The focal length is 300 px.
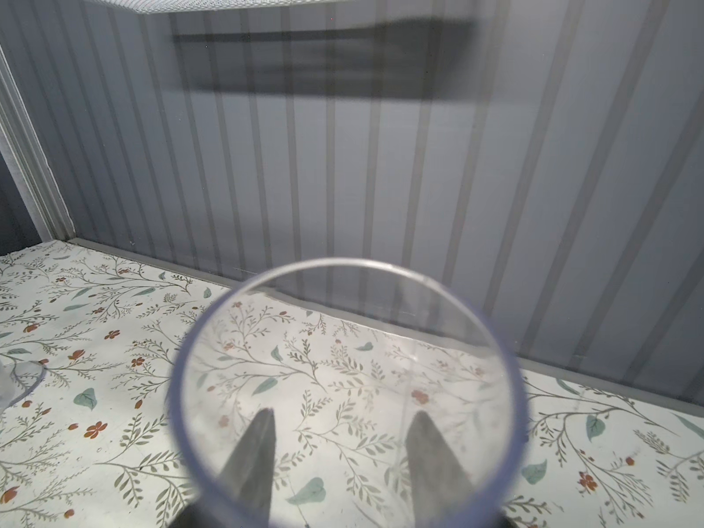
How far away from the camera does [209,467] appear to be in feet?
0.208

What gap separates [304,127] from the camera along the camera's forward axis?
0.377 m

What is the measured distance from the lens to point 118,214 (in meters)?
0.586

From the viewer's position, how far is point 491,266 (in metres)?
0.371

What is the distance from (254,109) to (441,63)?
0.785 ft

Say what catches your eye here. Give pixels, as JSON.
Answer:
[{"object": "wine glass", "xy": [344, 348]}]

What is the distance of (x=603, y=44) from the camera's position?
10.03 inches

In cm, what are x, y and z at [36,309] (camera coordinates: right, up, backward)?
(-46.7, -6.2, -42.4)

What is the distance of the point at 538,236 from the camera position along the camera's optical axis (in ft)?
1.110

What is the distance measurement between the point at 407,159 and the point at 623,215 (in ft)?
0.734

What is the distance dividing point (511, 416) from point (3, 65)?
0.886m

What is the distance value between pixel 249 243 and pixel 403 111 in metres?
0.313

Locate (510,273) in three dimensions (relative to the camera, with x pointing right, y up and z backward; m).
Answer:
(0.192, -0.010, -0.366)

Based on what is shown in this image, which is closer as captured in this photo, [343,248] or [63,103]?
[343,248]

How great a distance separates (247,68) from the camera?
0.369m

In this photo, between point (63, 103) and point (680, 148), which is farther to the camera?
point (63, 103)

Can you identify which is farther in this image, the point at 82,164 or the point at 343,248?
the point at 82,164

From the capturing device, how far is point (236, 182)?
17.80 inches
